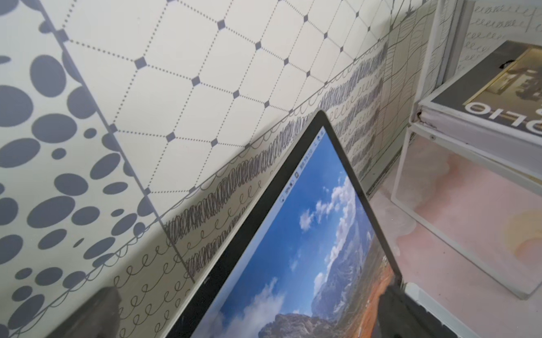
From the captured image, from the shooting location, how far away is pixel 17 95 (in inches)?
4.96

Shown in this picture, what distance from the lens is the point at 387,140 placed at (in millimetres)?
628

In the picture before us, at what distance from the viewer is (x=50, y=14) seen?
0.123m

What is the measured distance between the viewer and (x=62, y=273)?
18.0 centimetres

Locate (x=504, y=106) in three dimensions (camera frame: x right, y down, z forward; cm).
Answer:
(29.1, -7.6, 36.4)

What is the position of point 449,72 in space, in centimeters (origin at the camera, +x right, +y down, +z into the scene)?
(48.0, -24.9, 77.0)

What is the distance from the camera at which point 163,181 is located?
21.3 cm

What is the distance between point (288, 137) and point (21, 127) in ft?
0.799

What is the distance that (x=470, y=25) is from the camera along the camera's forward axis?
2.284 feet

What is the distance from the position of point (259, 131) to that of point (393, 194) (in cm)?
35.3

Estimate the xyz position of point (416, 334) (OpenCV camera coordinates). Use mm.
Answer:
(40, 42, 83)

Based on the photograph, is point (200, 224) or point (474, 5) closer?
point (200, 224)

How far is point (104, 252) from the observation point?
0.198 m

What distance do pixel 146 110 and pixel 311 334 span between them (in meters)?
0.178

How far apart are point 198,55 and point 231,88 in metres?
0.043

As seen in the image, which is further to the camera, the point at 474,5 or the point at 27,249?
the point at 474,5

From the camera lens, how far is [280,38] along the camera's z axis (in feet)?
0.821

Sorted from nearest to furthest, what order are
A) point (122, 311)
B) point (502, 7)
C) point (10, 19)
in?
1. point (10, 19)
2. point (122, 311)
3. point (502, 7)

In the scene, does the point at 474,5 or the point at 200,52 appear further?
the point at 474,5

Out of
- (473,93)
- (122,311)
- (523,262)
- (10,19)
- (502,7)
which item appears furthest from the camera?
(502,7)

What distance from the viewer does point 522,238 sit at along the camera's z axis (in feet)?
1.517

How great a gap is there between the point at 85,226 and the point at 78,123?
2.70 inches

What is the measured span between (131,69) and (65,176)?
0.241ft
